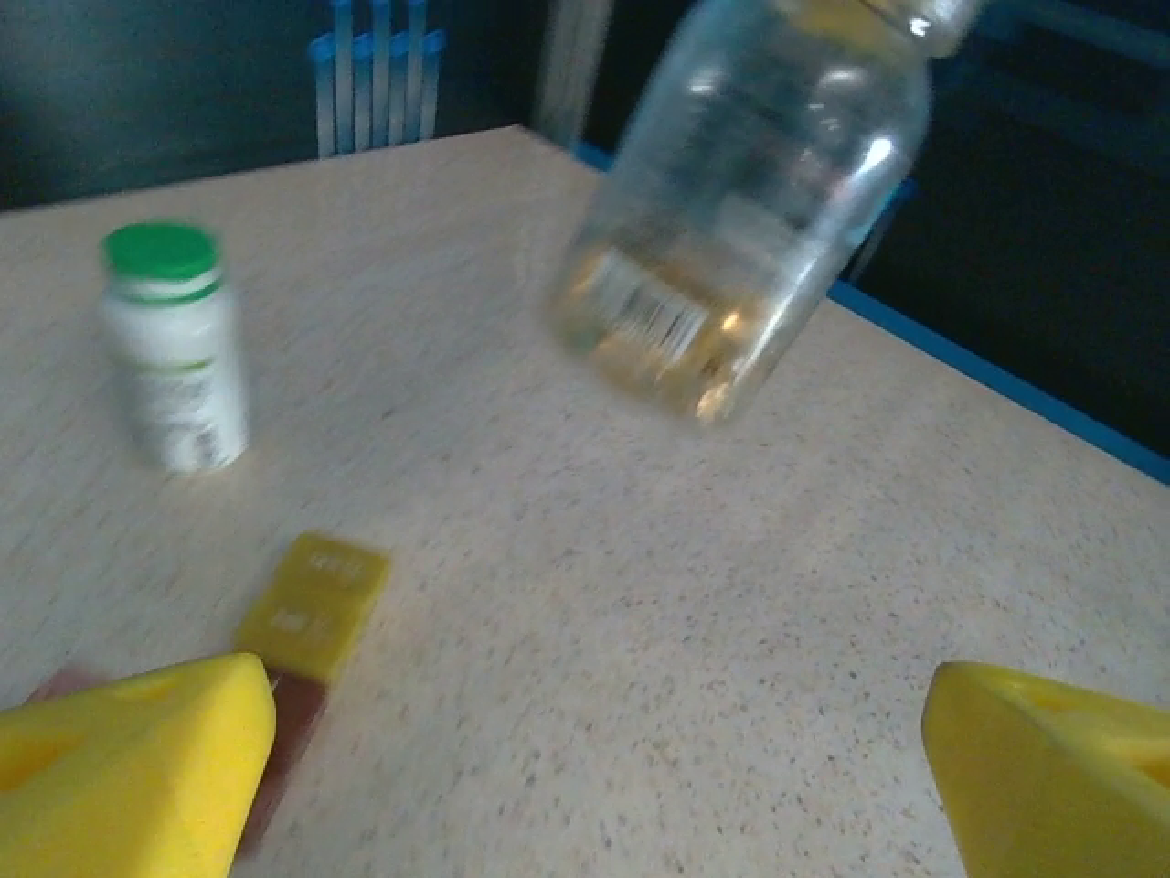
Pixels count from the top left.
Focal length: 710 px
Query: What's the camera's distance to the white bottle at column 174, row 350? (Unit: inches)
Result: 11.0 in
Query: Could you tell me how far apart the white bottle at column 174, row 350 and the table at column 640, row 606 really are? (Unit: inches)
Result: 8.9 in
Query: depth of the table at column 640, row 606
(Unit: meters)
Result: 0.332 m
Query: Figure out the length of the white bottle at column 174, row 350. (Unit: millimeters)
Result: 110 mm
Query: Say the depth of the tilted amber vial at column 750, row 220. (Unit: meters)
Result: 0.126 m
